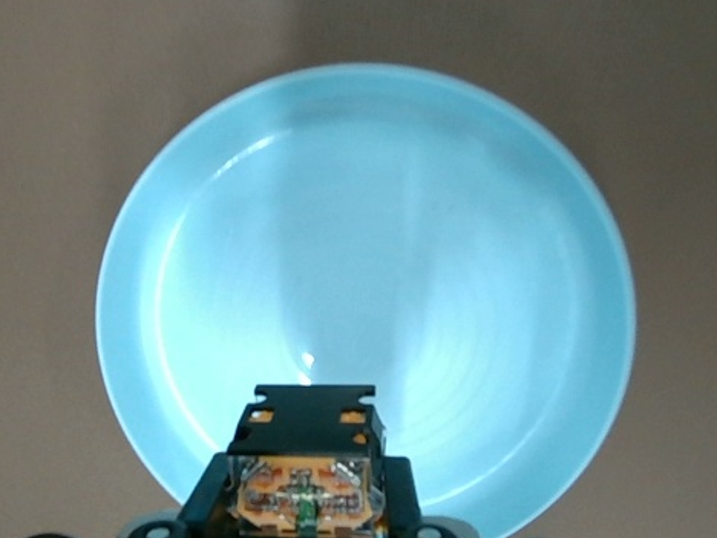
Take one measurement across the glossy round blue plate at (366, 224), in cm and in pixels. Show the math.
Real size: about 18.2 cm
Edge pixels: (105, 257), (633, 331)
Size in the image = sqrt((633 - 105)^2 + (331 - 257)^2) = 533 px
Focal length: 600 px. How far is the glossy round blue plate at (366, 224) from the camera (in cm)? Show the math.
Depth = focal length * real size / size in the image = 600 * 18.2 / 533 = 20.5 cm
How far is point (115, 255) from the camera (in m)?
0.20
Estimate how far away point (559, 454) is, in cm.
22.0
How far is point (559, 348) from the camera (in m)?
0.22
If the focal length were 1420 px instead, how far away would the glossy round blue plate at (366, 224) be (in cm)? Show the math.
Depth = focal length * real size / size in the image = 1420 * 18.2 / 533 = 48.5 cm
